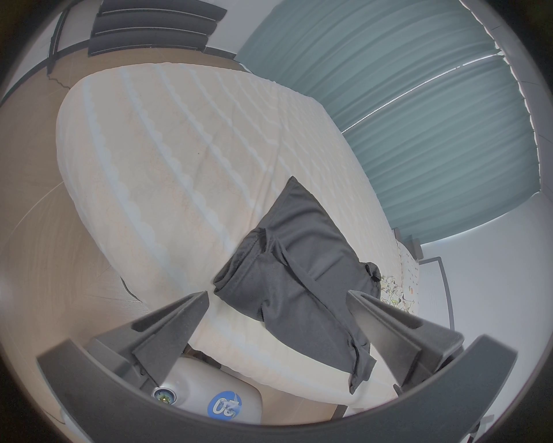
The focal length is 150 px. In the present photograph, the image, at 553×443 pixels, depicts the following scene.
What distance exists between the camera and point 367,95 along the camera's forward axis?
101.1 centimetres

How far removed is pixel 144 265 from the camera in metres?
0.125

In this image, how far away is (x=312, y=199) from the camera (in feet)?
1.168

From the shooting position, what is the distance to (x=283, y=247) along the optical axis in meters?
0.249

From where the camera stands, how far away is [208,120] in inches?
9.13

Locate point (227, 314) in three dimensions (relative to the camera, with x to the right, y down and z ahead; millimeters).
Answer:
(-59, 115, 164)

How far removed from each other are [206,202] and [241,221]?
0.188 feet

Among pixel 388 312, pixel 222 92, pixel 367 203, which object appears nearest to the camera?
pixel 388 312

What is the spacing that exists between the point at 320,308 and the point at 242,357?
168mm

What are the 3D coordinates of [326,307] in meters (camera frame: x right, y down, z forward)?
(0.106, 0.177, 0.278)

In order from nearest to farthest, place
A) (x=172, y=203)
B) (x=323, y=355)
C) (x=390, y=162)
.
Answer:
(x=172, y=203) → (x=323, y=355) → (x=390, y=162)

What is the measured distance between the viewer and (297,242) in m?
0.275

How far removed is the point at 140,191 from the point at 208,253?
0.369 ft

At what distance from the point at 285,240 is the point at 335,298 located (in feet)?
0.648

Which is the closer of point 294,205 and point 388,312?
point 388,312

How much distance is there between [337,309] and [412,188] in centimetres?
172.2

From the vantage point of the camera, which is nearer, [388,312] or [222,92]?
[388,312]

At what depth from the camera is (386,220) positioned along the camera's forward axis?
47.18 inches

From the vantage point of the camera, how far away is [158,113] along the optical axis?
0.166 m

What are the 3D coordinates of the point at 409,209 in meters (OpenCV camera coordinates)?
(1.552, -0.150, 1.374)

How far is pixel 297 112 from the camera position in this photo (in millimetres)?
562

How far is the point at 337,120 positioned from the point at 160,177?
1.697m

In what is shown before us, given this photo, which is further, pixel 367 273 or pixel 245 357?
pixel 367 273
